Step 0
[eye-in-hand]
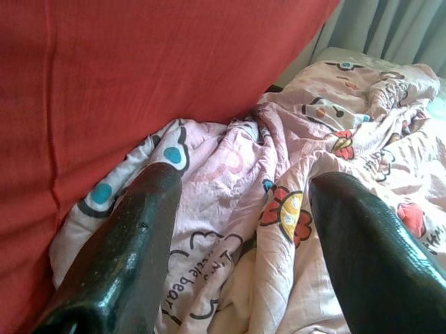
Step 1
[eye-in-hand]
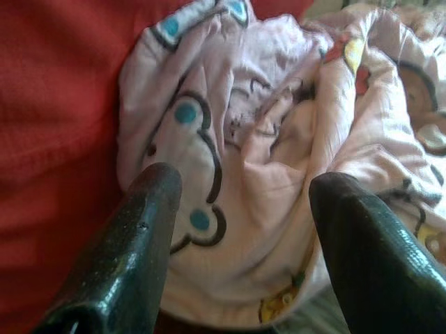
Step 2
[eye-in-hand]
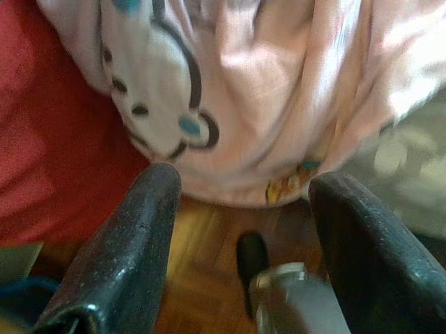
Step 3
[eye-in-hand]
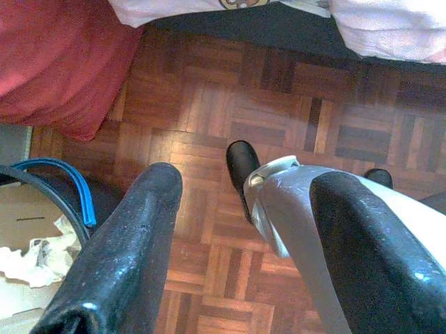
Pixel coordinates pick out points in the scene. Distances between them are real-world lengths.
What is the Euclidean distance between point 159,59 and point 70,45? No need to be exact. Approximately 231 mm.
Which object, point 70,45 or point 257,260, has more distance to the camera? That would be point 257,260.
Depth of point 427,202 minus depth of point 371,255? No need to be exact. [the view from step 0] It's 495 mm deeper.
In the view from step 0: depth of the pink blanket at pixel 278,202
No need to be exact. Depth: 366 mm.
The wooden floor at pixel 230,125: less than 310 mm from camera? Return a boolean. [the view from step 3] false
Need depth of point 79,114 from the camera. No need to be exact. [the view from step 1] Estimated at 316 mm.
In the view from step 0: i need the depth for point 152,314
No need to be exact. Approximately 70 mm.
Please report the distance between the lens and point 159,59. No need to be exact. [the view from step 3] Depth: 650 mm.
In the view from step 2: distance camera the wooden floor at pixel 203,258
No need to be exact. It's roughly 665 mm from the lens.
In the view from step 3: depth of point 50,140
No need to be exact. Somewhere near 662 mm.
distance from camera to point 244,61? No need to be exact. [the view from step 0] I'd say 438 mm.
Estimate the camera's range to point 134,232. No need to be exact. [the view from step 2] 62 mm or so.
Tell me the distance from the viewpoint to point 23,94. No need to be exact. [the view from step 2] I'd estimate 286 mm.
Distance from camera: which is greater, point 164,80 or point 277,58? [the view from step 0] Looks like point 277,58.
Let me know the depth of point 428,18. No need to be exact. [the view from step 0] Estimated at 1204 mm.
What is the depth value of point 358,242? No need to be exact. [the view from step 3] 69 mm from the camera.
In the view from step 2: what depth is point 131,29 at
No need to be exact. Estimated at 254 mm.
